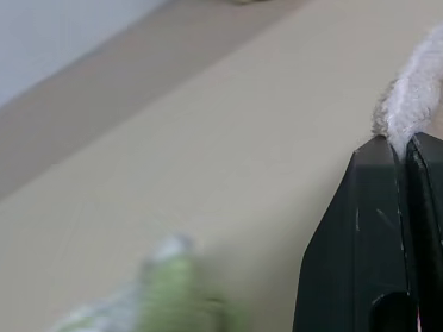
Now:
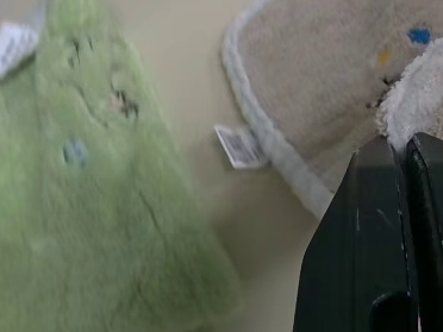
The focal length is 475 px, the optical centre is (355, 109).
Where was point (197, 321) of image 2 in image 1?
out of view
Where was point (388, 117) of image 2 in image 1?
moved
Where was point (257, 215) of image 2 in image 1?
out of view
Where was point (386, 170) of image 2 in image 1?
on the gripper
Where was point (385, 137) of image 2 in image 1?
on the gripper
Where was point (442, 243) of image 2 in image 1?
on the gripper
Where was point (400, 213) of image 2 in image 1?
on the gripper
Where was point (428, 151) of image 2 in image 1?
on the gripper
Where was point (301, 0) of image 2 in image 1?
out of view
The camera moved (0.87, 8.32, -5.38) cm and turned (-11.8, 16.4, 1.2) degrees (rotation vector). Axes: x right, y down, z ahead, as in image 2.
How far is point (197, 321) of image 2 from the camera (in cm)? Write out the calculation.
In image 1: out of view, so can't triangulate
Estimated depth: about 16.1 cm
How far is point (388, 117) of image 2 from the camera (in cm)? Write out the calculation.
In image 1: it moved, so can't triangulate
Estimated depth: about 9.7 cm
